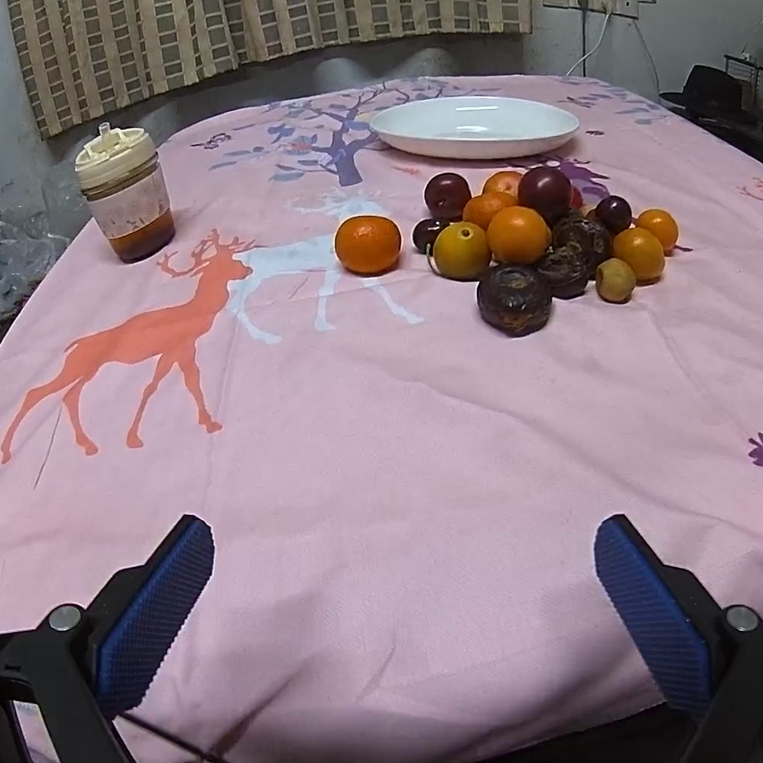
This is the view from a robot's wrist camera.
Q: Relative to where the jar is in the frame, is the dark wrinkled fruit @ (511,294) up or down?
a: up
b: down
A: b
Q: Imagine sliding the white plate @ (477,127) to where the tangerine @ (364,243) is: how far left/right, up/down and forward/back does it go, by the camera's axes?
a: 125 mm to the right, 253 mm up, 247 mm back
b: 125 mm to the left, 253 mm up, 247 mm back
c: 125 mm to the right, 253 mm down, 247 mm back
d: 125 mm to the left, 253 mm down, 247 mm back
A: d
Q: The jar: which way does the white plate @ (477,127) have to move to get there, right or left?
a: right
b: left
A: b
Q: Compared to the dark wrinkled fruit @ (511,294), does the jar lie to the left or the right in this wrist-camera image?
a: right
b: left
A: b
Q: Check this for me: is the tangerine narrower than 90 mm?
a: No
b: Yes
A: b
